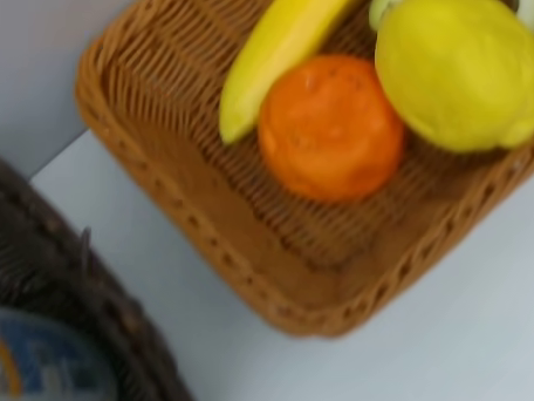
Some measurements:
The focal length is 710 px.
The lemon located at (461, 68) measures 80 millimetres across.
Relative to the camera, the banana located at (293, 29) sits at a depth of 346 millimetres.
